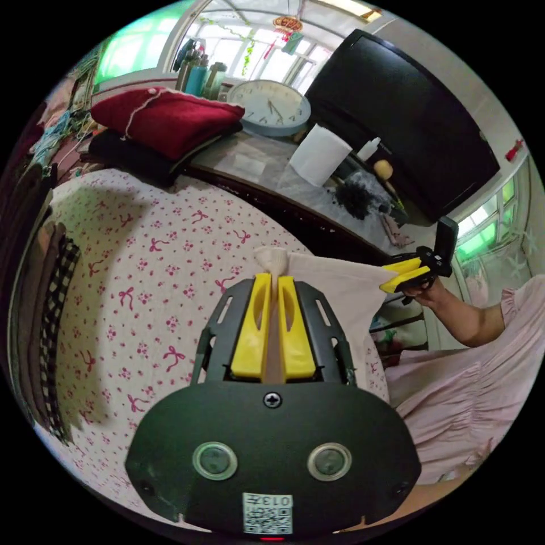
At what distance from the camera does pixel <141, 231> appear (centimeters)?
21.4 cm.
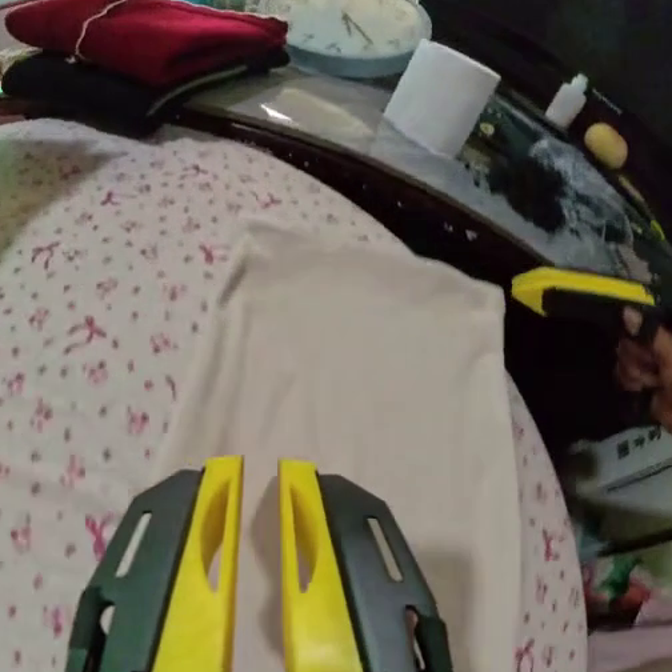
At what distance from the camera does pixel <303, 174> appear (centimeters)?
45.7 cm.
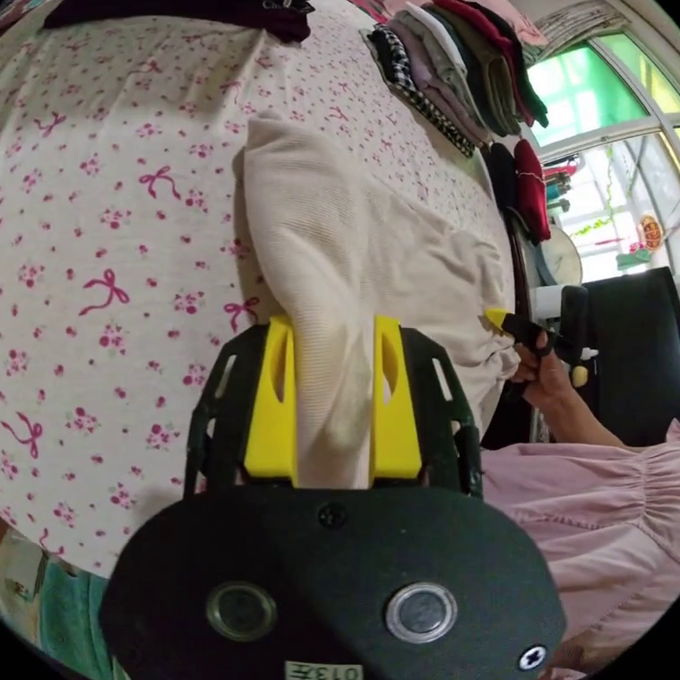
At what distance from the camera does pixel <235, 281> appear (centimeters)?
17.2 cm.
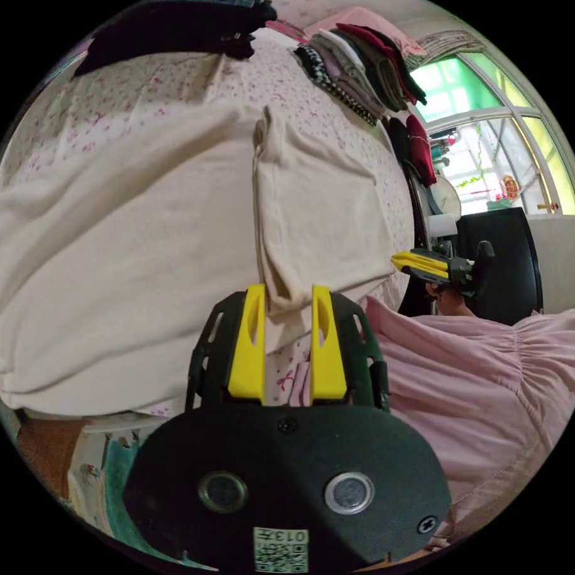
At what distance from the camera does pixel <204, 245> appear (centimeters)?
16.2 cm.
